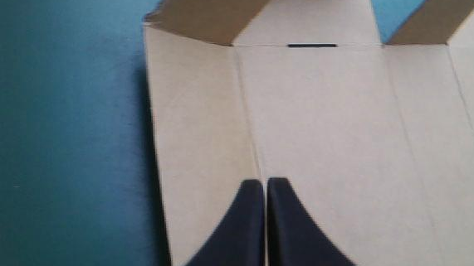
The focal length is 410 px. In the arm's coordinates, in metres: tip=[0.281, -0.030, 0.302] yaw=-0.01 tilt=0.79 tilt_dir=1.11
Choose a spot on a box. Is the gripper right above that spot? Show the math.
Box: at (399, 138)
Spot straight below the gripper: (146, 232)
Offset right in the image ≈ 0.251 m
Offset up in the image ≈ 0.091 m
Image right, in the arm's axes = (cos(yaw), sin(yaw)) = (cos(-0.01), sin(-0.01)) = (1.000, -0.010)
Image up, in the arm's axes = (-sin(yaw), cos(yaw)) = (0.010, 1.000)
Move = offset right * image right + offset up * image up = 0.251 * (1.000, -0.010) + 0.091 * (0.010, 1.000) = (0.252, 0.088) m
New position = tip + move = (0.281, -0.030) + (0.252, 0.088) = (0.533, 0.058) m
Length of the move = sqrt(0.252^2 + 0.088^2) = 0.267 m
Lined up (within 0.02 m)? 0.267 >= 0.02, so no
